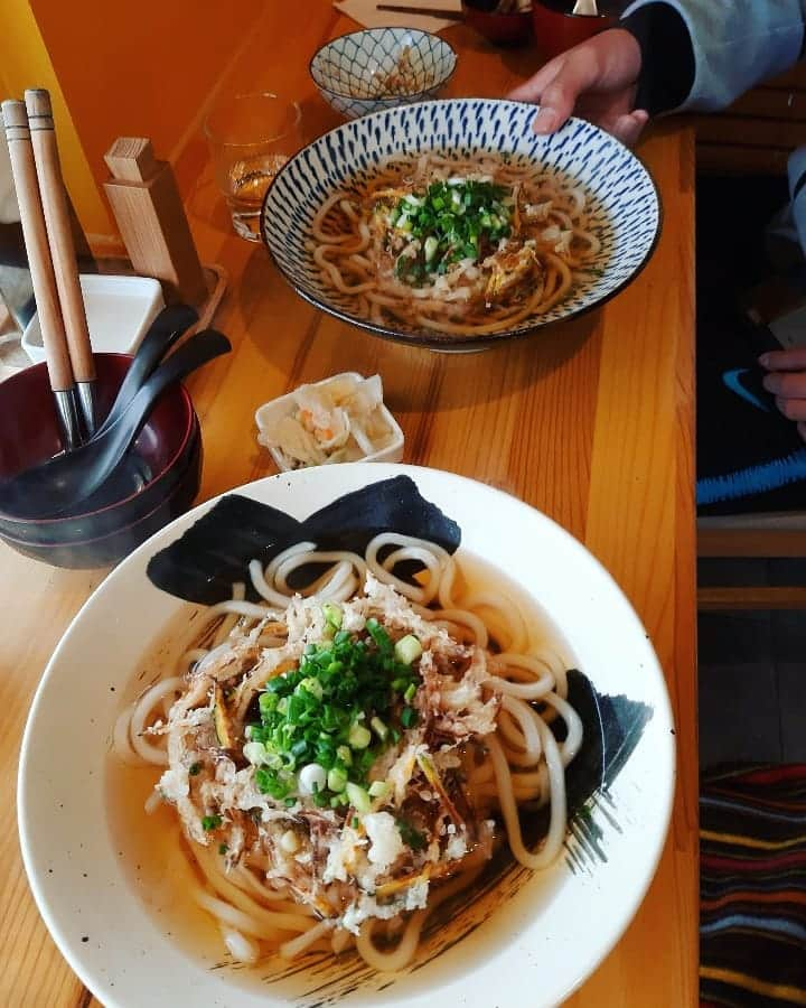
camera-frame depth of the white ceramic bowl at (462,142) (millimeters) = 710
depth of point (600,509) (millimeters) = 553
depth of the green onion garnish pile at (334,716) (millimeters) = 431
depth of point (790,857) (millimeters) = 665
